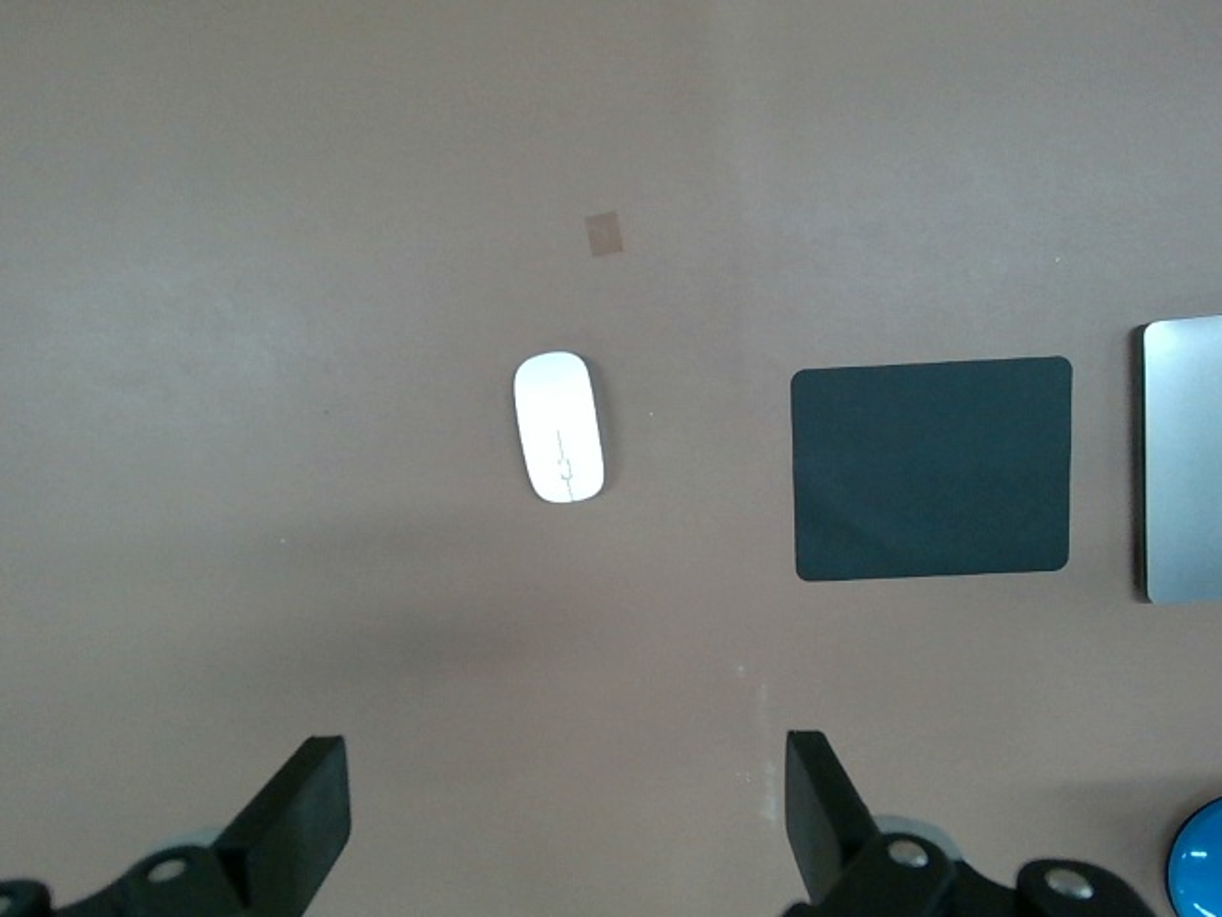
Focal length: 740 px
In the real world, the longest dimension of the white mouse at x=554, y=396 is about 11.2 cm.
